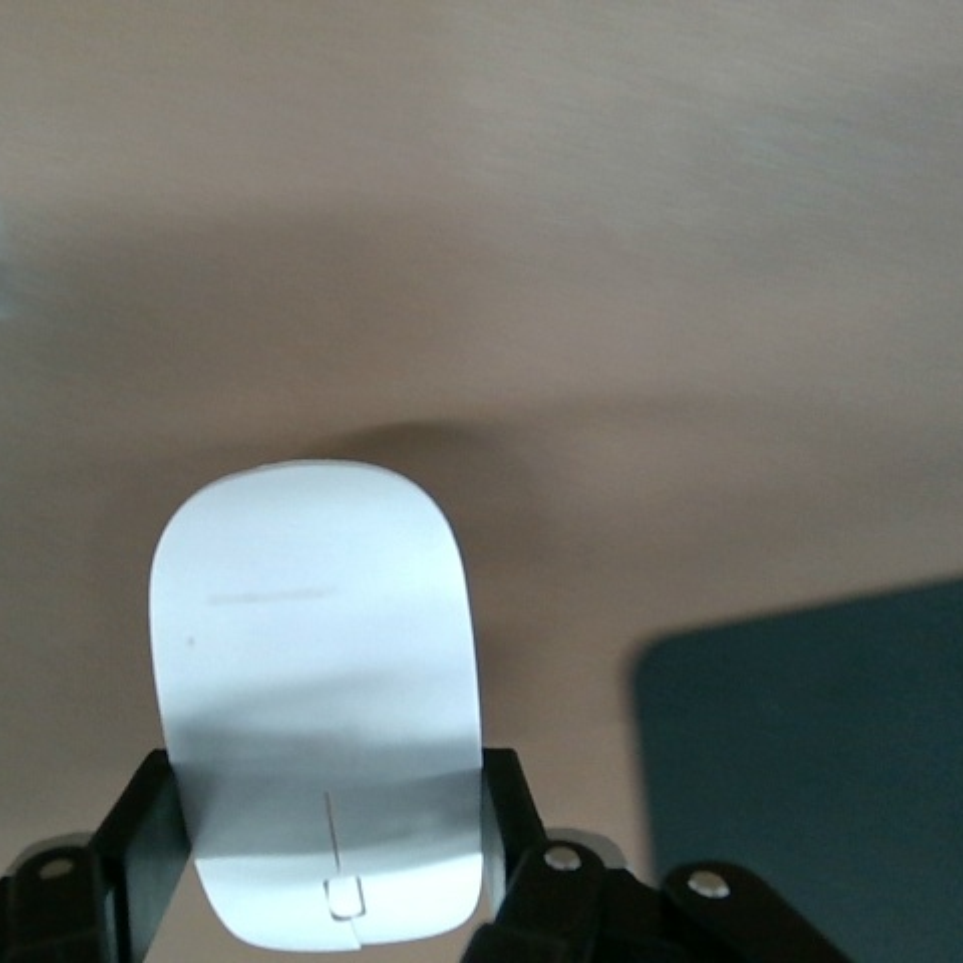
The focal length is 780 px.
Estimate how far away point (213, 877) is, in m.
0.16
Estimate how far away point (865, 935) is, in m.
0.22
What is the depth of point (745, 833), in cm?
20.5
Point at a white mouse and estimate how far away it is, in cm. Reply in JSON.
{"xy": [311, 612], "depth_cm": 14.5}
